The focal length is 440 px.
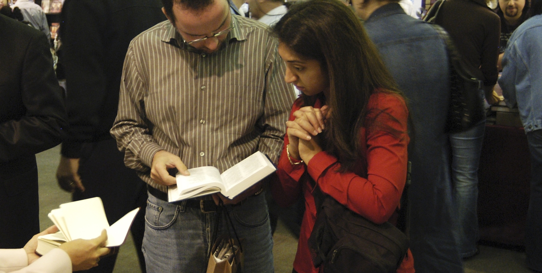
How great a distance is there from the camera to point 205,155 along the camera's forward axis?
61.5 inches

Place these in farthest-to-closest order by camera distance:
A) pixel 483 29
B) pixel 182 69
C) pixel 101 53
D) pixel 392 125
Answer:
pixel 483 29, pixel 101 53, pixel 182 69, pixel 392 125

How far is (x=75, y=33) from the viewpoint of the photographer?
6.67 ft

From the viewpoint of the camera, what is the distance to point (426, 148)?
1.77 m

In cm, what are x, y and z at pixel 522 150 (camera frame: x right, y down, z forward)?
(180, 10, 316)

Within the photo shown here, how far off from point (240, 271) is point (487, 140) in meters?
2.49

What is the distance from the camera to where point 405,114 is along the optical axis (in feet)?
4.42

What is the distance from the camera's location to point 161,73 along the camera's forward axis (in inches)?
62.0

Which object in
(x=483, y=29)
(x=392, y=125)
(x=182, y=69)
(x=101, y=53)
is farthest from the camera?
(x=483, y=29)

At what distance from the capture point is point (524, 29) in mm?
2779

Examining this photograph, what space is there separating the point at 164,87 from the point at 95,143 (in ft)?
2.57

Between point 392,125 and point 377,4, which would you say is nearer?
point 392,125

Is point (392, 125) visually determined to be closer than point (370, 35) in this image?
Yes

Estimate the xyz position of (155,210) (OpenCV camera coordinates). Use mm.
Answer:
(-429, 274, 1635)

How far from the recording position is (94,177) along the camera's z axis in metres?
2.16

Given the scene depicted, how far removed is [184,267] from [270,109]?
0.65 m

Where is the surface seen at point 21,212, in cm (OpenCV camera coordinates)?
(-112, 34, 198)

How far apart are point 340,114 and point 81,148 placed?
1370 mm

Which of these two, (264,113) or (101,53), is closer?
(264,113)

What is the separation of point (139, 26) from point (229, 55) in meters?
0.75

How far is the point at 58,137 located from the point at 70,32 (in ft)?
1.60

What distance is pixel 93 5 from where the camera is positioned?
2.02 m

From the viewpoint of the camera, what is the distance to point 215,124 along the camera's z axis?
5.15 feet
